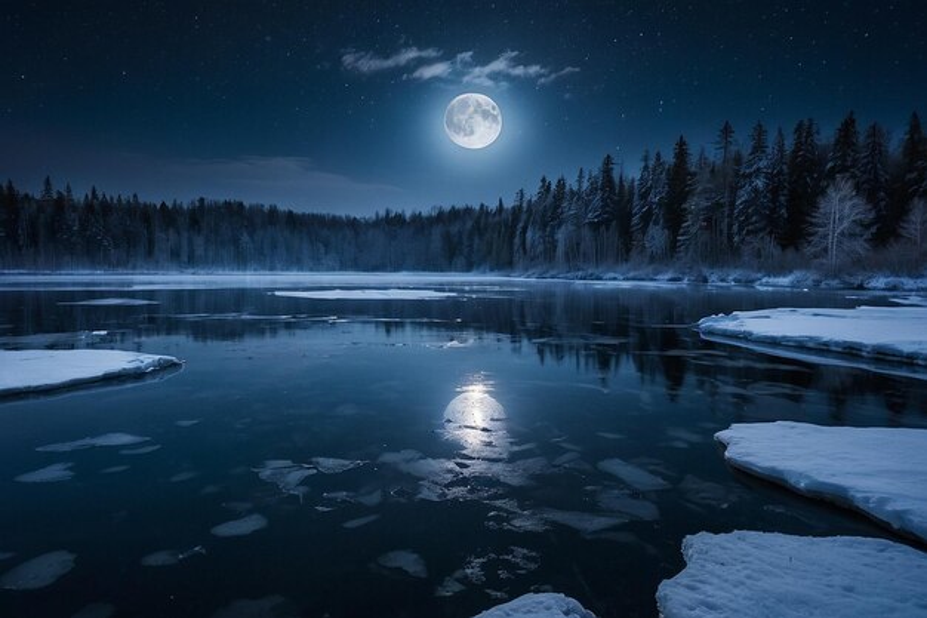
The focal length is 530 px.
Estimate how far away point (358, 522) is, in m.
5.086
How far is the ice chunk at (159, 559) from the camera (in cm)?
444.5
